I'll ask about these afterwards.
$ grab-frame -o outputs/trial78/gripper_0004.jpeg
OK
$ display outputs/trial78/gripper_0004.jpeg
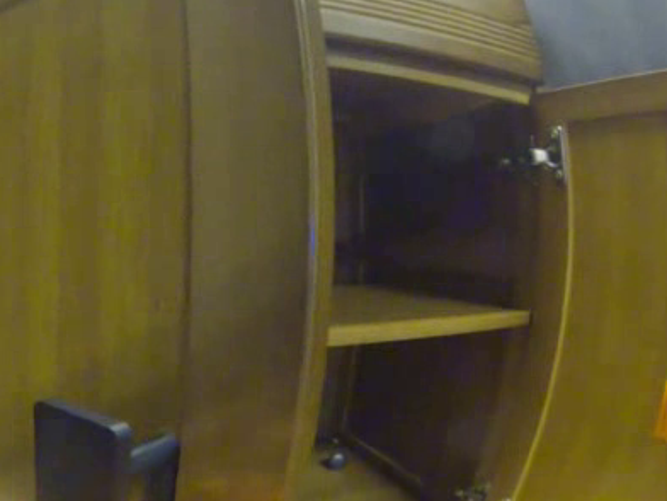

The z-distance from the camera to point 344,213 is 86 centimeters.
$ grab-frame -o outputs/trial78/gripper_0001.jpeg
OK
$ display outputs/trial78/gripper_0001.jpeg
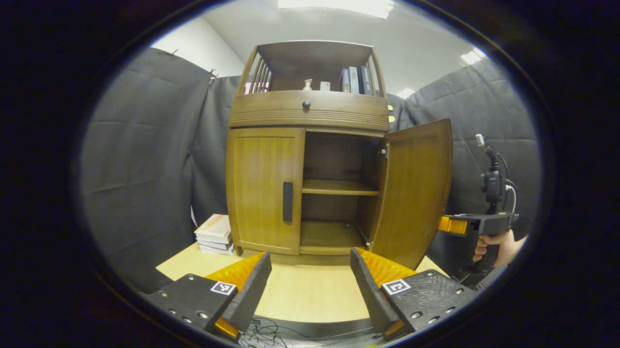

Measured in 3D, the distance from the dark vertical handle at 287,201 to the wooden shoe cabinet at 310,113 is 29 centimeters.
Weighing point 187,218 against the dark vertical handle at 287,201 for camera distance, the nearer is the dark vertical handle at 287,201.
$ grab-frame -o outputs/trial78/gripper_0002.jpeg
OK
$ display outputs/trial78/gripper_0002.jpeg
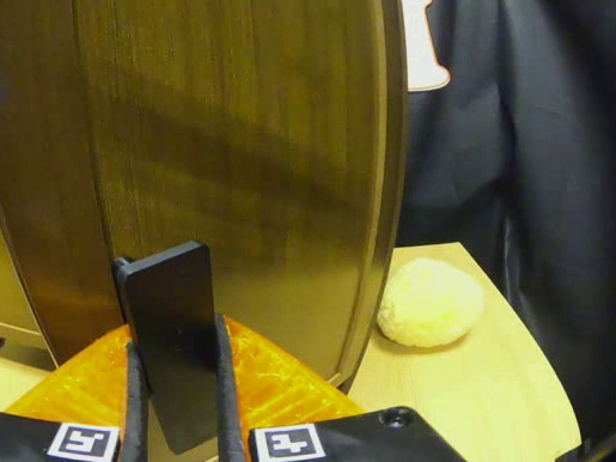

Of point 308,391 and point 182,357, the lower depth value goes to point 308,391.
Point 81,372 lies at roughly 10 centimeters from the camera.
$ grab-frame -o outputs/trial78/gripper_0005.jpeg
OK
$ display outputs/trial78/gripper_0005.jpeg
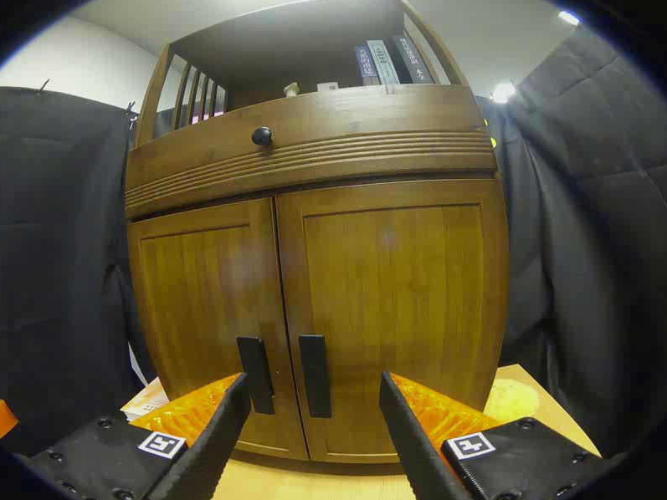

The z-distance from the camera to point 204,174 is 33 centimeters.
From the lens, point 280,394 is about 33 centimeters away.
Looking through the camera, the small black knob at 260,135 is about 30 centimeters away.
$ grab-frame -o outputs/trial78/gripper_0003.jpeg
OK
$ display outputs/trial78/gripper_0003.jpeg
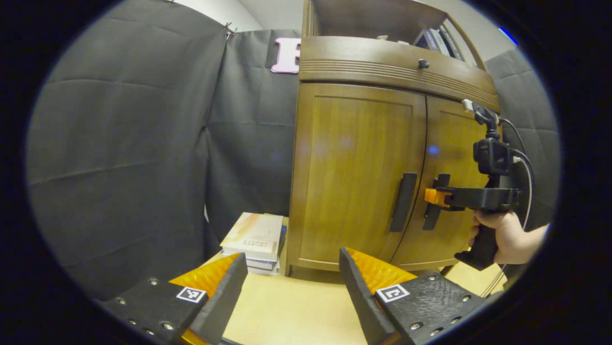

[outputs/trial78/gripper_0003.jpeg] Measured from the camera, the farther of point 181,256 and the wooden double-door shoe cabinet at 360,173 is point 181,256.
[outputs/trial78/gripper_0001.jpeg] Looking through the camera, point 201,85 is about 70 centimeters away.
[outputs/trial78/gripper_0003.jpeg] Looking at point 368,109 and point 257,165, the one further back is point 257,165.
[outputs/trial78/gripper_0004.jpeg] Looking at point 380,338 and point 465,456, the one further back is point 465,456.
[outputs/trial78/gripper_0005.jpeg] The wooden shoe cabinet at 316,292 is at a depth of 31 centimeters.
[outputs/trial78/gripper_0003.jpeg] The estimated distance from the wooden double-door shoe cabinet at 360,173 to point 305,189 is 13 centimeters.
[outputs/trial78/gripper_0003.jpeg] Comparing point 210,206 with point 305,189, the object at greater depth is point 210,206.
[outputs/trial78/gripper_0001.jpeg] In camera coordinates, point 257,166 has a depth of 42 centimeters.
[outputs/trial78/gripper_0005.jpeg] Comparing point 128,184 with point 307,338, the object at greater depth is point 128,184.
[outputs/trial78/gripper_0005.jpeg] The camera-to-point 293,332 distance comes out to 32 centimeters.
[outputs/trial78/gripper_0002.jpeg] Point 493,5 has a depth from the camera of 74 centimeters.
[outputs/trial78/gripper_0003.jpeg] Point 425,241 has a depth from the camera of 38 centimeters.
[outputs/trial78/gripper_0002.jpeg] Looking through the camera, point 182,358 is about 13 centimeters away.
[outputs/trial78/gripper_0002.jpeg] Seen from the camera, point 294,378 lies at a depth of 12 centimeters.
